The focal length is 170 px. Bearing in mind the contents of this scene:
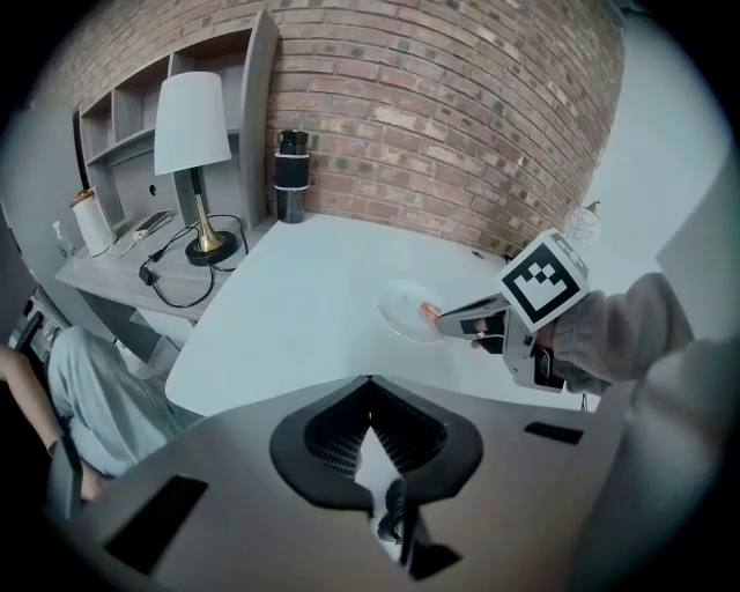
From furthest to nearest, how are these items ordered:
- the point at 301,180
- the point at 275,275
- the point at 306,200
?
the point at 306,200 → the point at 301,180 → the point at 275,275

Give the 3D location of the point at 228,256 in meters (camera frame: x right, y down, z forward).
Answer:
(-0.330, -0.089, 0.342)

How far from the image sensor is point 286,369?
0.197 meters

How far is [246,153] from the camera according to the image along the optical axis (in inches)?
12.18

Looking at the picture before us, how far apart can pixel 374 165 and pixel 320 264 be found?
0.366 m

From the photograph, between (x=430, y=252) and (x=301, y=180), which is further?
(x=430, y=252)

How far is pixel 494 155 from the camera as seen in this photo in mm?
420

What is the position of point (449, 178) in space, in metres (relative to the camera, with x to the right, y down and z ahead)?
(0.267, -0.385, 0.490)

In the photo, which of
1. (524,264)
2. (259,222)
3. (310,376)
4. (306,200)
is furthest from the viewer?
(306,200)

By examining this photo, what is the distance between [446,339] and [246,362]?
0.307m

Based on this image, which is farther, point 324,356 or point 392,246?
point 392,246

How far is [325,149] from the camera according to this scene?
0.424 m

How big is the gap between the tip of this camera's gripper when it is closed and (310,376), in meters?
0.129

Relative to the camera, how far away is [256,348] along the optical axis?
0.205 m

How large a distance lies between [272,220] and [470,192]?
0.686 m

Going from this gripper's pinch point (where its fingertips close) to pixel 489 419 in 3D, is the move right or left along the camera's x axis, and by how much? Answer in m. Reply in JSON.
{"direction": "right", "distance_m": 0.033}

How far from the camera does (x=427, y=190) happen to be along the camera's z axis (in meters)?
0.520

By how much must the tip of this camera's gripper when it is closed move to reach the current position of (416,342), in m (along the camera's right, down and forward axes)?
(0.068, 0.025, 0.157)

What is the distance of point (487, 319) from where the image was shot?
0.182 metres

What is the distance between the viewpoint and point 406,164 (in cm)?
46.4

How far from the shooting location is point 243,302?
24.9cm

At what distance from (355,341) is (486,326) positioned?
0.175 meters

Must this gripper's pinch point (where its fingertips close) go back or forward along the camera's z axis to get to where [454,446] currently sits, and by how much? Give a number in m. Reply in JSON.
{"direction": "back", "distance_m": 0.071}

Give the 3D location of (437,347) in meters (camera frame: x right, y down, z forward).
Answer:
(0.113, 0.088, 0.269)

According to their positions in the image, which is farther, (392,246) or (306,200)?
(306,200)

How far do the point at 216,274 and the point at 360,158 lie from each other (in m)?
0.494
